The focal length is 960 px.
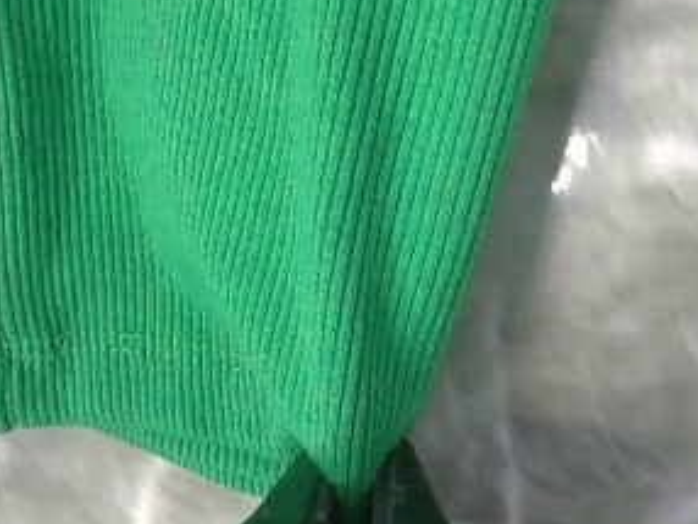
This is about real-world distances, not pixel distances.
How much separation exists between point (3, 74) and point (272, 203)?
4.3 cm

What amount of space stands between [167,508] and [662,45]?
122 mm

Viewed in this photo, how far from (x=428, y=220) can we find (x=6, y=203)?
0.07 meters

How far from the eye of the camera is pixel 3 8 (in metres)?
0.14

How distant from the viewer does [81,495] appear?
190 mm

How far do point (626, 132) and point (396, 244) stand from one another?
0.101 feet

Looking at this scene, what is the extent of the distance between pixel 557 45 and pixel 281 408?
63 mm

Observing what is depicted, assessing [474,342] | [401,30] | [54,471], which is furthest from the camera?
[54,471]

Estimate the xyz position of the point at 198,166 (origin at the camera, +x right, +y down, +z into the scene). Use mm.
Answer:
(-20, -13, 133)

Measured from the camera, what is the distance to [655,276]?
119 millimetres

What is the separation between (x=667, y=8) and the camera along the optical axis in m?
0.11

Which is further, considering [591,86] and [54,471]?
[54,471]

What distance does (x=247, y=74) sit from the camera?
0.421 feet

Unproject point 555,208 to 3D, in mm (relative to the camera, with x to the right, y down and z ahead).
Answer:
(26, -7, 122)

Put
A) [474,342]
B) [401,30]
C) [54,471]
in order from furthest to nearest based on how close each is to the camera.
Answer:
[54,471], [474,342], [401,30]

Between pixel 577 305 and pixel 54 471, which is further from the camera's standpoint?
pixel 54 471

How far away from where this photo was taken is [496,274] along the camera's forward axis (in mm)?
130

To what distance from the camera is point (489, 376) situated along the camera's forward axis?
5.34 inches

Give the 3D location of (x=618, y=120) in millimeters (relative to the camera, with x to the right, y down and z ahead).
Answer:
(32, -17, 115)

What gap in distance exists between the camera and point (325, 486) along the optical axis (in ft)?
0.41

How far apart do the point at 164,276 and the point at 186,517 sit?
54 mm

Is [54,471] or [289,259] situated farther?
[54,471]

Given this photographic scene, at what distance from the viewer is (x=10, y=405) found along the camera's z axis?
15.3cm
